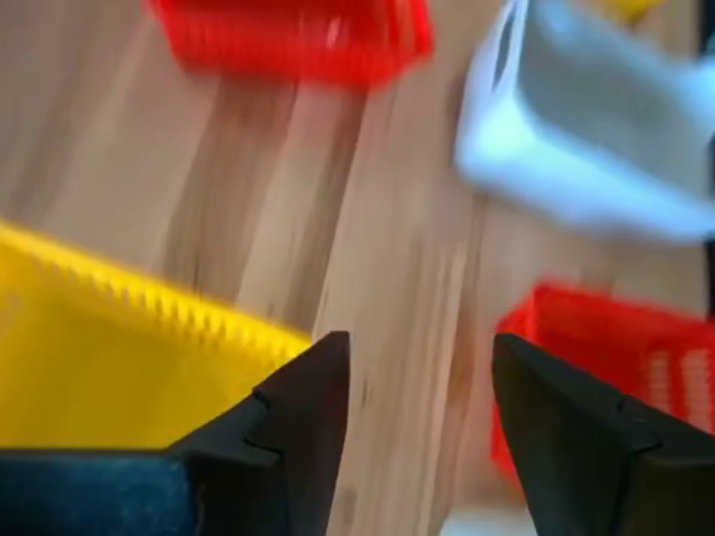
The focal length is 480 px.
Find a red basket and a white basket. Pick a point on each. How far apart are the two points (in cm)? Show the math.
Red basket: pixel (338, 42), depth ~ 25.8 cm
White basket: pixel (596, 124), depth ~ 39.1 cm
Difference across the image ~ 19.7 cm
Depth difference = 39.1 - 25.8 = 13.3 cm
Distance = sqrt(difference across the image**2 + depth difference**2) = sqrt(19.7**2 + 13.3**2) = 23.8 cm
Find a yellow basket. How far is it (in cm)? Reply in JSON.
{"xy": [70, 356], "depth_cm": 22.2}
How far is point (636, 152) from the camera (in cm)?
40.0
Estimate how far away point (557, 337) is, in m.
0.327
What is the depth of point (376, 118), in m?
0.314
